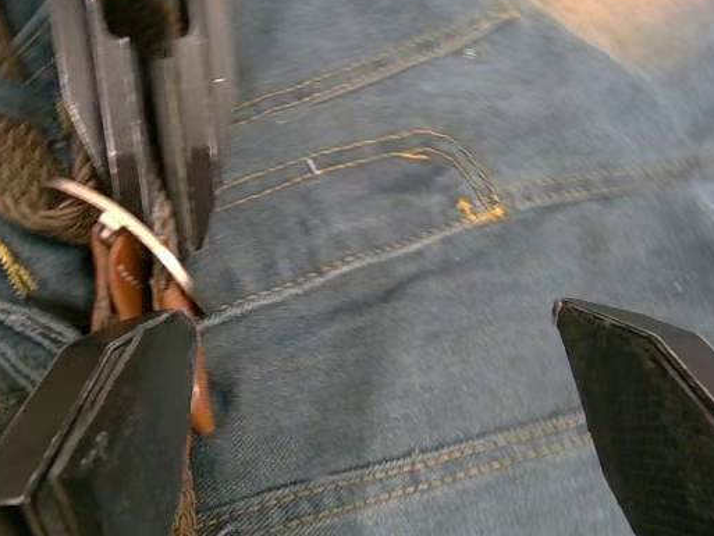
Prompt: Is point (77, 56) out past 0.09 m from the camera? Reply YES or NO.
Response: YES.

